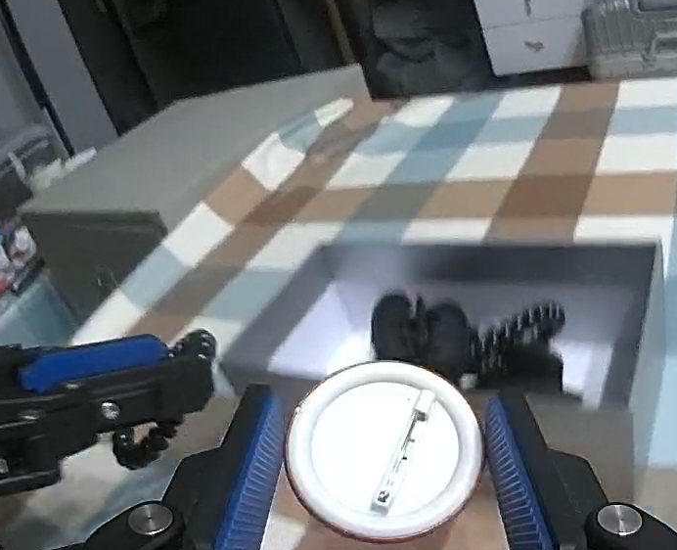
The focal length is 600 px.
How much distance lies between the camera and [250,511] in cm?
9.1

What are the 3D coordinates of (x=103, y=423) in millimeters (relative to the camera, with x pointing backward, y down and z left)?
(-163, 43, 69)

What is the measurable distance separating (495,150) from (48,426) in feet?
1.466

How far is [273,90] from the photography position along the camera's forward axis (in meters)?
0.795

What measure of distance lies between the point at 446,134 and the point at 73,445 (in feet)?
1.622

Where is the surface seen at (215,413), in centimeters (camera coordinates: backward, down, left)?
(-34.4, 8.1, 7.3)

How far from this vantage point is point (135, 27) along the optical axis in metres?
2.444

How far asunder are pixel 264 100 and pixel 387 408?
2.279 ft

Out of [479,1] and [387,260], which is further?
[479,1]

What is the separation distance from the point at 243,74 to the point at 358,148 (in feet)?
5.865

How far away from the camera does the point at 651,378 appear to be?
0.677ft

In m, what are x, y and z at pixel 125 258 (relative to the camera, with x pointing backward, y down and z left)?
(-0.636, -0.016, 0.234)

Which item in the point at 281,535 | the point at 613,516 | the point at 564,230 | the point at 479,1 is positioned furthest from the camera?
the point at 479,1

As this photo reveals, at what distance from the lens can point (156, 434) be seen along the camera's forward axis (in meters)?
0.204

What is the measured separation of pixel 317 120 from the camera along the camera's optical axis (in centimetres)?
67.1

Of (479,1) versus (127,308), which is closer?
(127,308)

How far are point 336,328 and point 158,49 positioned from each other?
2496mm

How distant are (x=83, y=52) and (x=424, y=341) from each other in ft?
9.814

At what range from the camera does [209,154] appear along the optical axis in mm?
639

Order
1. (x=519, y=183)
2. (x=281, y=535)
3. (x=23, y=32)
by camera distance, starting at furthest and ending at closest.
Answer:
(x=23, y=32)
(x=519, y=183)
(x=281, y=535)

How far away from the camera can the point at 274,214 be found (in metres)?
0.557

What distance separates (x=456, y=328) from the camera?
0.270 m

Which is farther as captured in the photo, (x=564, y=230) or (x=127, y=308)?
(x=127, y=308)
